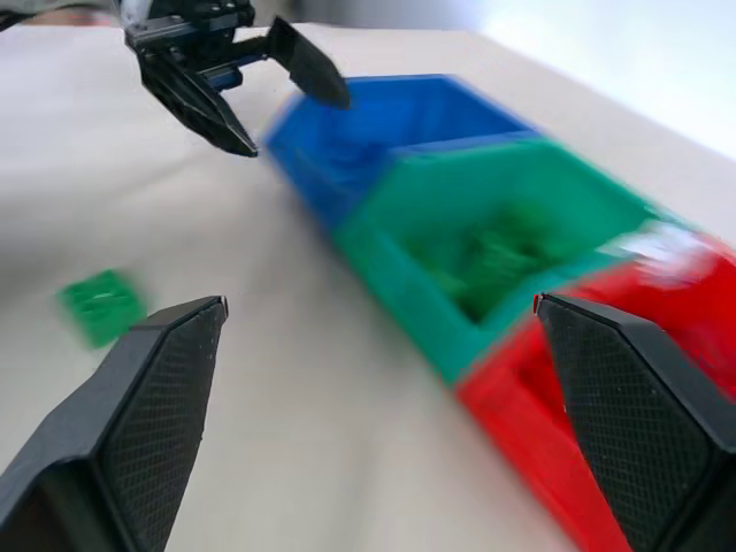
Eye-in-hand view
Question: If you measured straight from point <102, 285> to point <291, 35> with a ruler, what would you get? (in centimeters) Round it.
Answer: 19 cm

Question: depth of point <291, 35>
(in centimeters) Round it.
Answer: 28 cm

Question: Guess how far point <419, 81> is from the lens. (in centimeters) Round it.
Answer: 38 cm

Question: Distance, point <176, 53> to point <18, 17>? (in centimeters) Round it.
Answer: 9 cm

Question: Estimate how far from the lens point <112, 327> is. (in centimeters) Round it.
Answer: 23 cm

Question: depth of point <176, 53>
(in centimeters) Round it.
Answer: 25 cm

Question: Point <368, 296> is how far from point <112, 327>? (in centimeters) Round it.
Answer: 15 cm

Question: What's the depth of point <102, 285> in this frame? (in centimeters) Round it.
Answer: 23 cm

